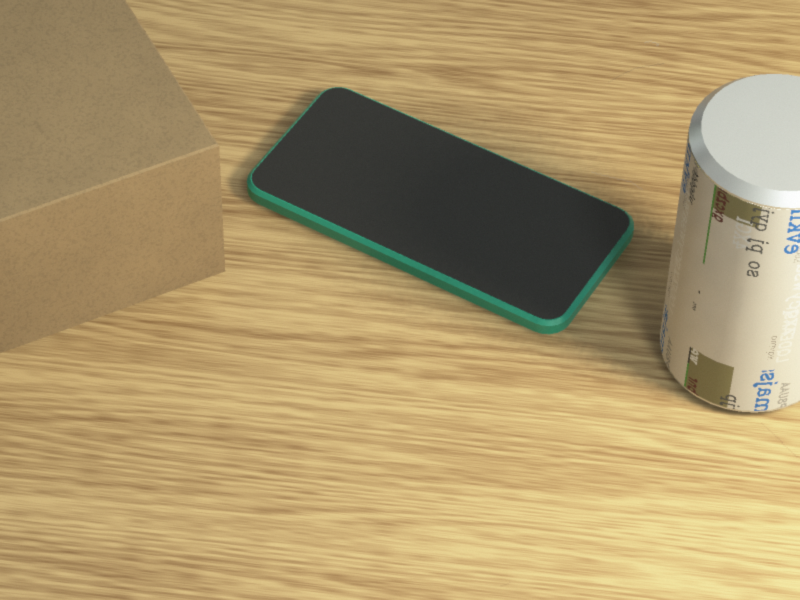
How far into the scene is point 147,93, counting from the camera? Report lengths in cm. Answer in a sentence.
I'd estimate 103.4 cm.
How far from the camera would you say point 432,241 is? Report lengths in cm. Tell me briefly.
Looks like 107.4 cm.
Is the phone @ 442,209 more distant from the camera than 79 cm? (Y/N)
Y.
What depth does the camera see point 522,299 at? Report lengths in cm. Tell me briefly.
105.5 cm from the camera.
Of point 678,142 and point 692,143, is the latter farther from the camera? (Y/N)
N.
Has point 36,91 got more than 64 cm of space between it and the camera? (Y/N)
Y.
